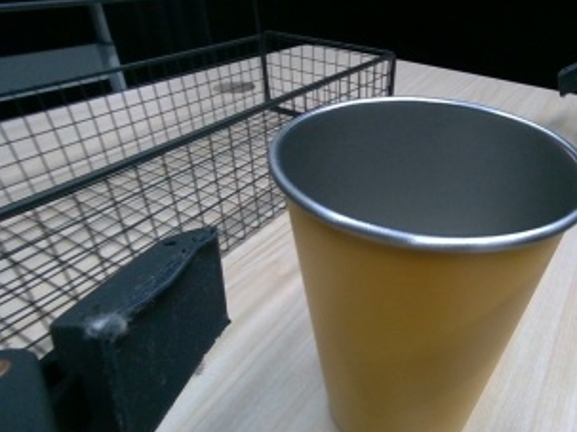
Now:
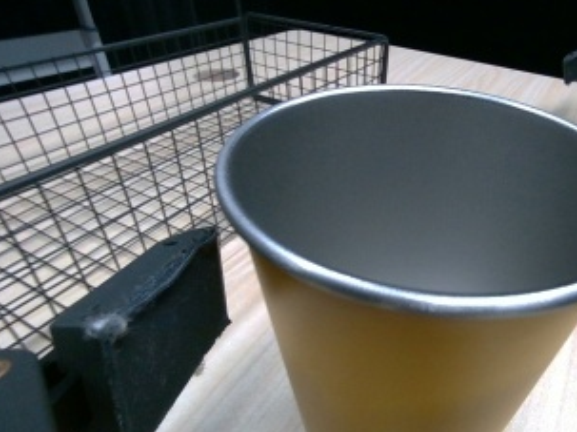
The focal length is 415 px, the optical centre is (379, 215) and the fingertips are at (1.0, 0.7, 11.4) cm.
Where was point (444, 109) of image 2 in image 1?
[443, 116]
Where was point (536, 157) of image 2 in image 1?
[515, 154]
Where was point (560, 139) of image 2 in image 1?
[532, 140]
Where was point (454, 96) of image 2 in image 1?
[451, 106]
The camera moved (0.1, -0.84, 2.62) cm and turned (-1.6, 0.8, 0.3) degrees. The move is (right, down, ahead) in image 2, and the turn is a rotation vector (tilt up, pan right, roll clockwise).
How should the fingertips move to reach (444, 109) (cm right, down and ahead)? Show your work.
Match in image 1: (443, 116)
Lens distortion: small
Without the rotation = (443, 116) rotated by (1.6, -0.8, -0.3) degrees = (437, 104)
Parallax in x = 437 − 444 = -7 px, too small to triangulate
Depth ≈ 12.2 cm
Right of the camera = (x − centre x) × depth / focal length = (444 − 379) × 12.2 / 415 = 1.9 cm
Down from the camera = (y − centre y) × depth / focal length = (109 − 215) × 12.2 / 415 = -3.1 cm
Offset = (right, down, depth) − fingertips = (1.9, -3.1, 12.2) − (1.0, 0.7, 11.4) = (0.9, -3.8, 0.8) cm
Would the fingertips close on that exact spot? no
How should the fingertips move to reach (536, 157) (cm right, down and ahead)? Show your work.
Match in image 1: (515, 154)
Lens distortion: small
Without the rotation = (515, 154) rotated by (1.6, -0.8, -0.3) degrees = (509, 142)
Parallax in x = 509 − 536 = -27 px
Pixels from centre = 509 − 379 = 130 px
Depth = (focal length × move right − pixels from centre × move ahead) / parallax = (415 × 0.1 − 130 × 2.62) / (-27) = (41.5 − 340.6) / (-27) = -299.1 / (-27) = 11.1 cm
Right of the camera = (x − centre x) × depth / focal length = (536 − 379) × 11.1 / 415 = 4.2 cm
Down from the camera = (y − centre y) × depth / focal length = (157 − 215) × 11.1 / 415 = -1.6 cm
Offset = (right, down, depth) − fingertips = (4.2, -1.6, 11.1) − (1.0, 0.7, 11.4) = (3.2, -2.3, -0.3) cm
Would the fingertips close on that exact spot? no
